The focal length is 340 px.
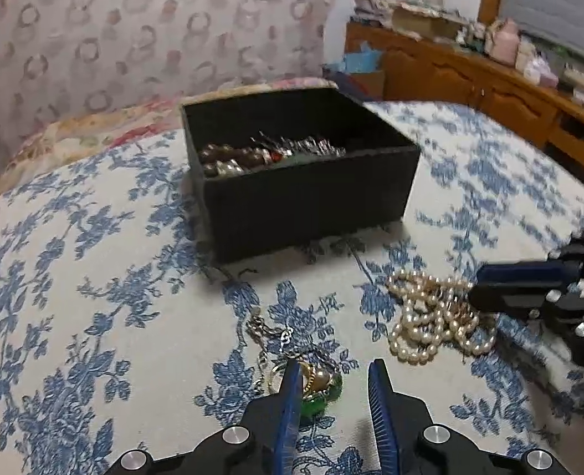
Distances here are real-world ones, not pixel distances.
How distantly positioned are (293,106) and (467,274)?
0.191 m

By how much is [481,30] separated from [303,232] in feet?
6.453

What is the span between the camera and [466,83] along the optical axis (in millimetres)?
1315

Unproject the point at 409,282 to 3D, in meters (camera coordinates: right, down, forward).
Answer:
(0.067, 0.025, 0.185)

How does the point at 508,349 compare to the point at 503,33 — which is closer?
the point at 508,349

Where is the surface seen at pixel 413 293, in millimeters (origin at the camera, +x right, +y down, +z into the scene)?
(64, 29, 170)

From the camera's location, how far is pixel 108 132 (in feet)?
3.534

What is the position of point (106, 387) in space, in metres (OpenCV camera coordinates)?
(-0.091, 0.067, 0.134)

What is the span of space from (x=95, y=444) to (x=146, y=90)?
2070 mm

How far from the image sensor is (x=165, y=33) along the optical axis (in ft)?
5.246

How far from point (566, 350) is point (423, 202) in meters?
0.149

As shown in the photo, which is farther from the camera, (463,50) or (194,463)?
(463,50)

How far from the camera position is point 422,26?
1454mm

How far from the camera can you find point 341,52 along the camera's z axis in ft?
6.907

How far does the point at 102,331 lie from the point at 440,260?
0.203 metres

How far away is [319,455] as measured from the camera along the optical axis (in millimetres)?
115

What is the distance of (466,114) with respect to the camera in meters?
0.431

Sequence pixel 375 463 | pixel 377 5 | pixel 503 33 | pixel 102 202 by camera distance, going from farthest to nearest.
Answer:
pixel 377 5 > pixel 503 33 > pixel 102 202 > pixel 375 463

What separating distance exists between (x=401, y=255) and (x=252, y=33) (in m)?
2.063

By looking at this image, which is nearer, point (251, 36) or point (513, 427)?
point (513, 427)

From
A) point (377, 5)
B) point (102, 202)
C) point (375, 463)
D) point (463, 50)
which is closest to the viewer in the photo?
point (375, 463)

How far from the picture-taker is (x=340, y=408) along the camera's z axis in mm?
130

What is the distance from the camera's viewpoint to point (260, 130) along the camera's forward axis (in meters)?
0.278
